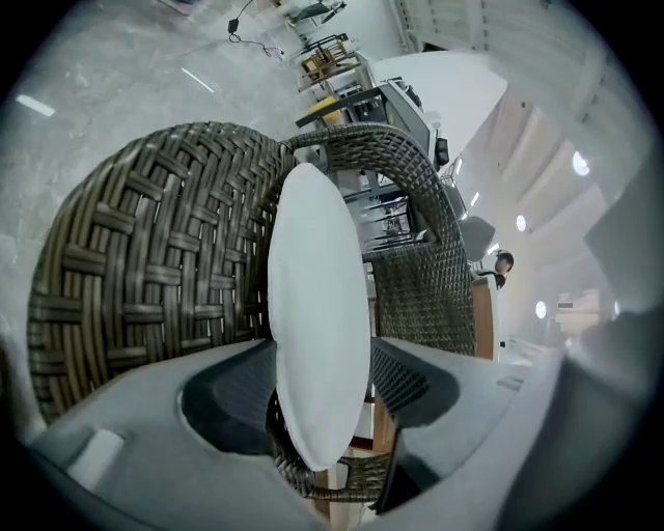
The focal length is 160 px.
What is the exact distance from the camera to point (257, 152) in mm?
104

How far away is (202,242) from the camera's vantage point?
66 mm

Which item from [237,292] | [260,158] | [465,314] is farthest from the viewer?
[465,314]

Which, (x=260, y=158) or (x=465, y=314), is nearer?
(x=260, y=158)

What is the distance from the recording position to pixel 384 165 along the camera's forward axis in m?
0.23

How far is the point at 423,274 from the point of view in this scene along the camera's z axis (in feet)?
1.13

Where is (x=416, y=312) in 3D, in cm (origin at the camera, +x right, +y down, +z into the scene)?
(20.6, 11.7, 33.9)

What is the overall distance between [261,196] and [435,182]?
1.113 ft

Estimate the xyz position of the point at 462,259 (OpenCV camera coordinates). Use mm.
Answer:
(341, -11, 335)

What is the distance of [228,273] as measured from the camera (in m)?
0.08

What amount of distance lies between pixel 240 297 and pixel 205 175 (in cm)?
7.3

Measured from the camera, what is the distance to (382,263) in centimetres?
36.4

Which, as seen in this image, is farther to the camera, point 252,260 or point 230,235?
point 252,260

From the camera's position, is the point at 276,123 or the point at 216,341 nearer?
the point at 216,341

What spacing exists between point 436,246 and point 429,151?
0.63m

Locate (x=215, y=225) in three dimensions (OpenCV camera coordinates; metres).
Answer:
(-0.063, -0.021, 0.074)

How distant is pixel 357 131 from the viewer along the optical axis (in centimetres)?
16.4

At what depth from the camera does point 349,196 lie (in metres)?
1.02

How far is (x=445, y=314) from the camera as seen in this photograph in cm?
32.6

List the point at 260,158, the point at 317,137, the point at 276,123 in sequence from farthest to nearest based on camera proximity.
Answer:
the point at 276,123 > the point at 317,137 > the point at 260,158

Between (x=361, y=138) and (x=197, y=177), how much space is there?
0.663 feet

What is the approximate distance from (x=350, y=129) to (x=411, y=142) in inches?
4.76

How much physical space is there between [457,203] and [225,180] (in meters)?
1.52
